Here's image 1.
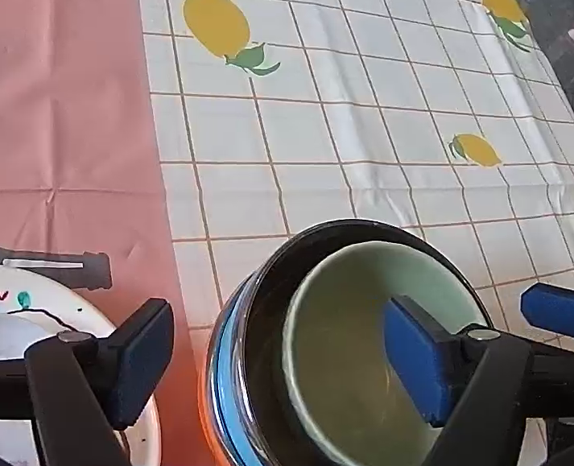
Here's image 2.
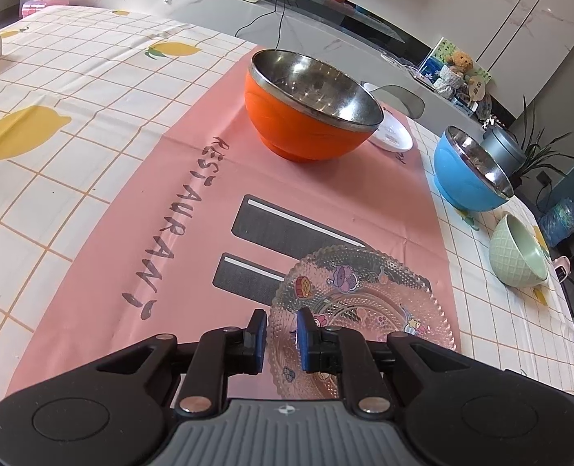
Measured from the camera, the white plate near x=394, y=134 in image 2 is 398 mm away.
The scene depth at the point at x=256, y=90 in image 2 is 213 mm.
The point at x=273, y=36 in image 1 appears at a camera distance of 411 mm.
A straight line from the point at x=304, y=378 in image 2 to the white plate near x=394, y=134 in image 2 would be 365 mm long.
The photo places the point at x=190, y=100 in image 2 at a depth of 274 mm.
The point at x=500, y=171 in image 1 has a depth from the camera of 454 mm.
